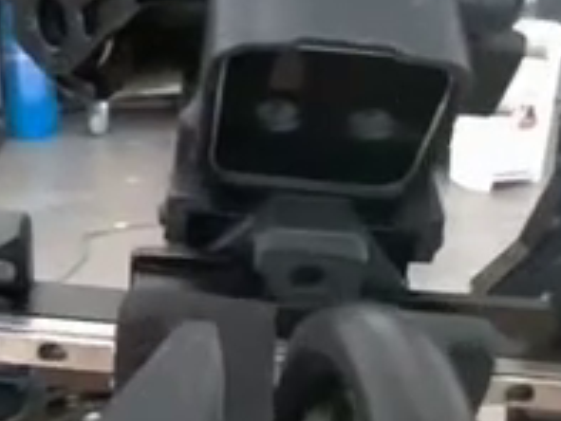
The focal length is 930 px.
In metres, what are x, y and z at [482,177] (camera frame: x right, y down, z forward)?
(0.791, -0.131, 3.783)

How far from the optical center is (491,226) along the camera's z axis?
3.54 meters

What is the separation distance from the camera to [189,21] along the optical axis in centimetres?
27.7

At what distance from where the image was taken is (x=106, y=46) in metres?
0.28

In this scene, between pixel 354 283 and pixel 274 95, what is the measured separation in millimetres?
44

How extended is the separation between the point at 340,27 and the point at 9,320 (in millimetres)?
95

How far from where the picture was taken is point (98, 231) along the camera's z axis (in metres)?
3.34

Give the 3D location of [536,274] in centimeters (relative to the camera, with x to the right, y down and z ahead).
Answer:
(13.3, 3.4, 50.4)

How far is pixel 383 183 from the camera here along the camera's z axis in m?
0.20

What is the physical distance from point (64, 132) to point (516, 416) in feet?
14.41

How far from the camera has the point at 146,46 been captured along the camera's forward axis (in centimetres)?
28.1

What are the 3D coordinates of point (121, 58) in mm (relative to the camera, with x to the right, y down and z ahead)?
(-50, -47, 283)

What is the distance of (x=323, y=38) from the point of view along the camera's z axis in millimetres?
177

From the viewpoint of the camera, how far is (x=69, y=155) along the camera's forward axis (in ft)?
13.56

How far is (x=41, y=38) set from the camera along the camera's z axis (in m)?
0.29
